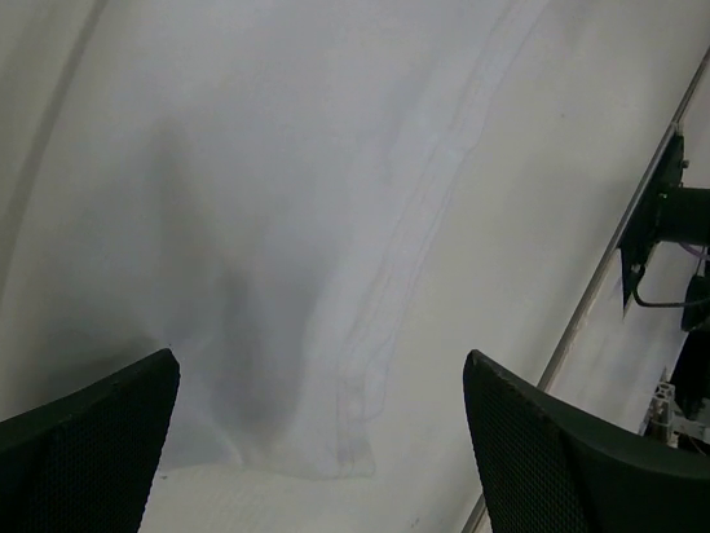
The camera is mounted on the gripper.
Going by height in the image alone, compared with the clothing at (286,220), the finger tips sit lower.
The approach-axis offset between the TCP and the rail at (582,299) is 9.3 in.
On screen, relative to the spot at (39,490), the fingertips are higher.
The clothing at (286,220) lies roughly 2.5 in from the fingertips.
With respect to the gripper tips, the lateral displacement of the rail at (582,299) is 9.6 in to the right.
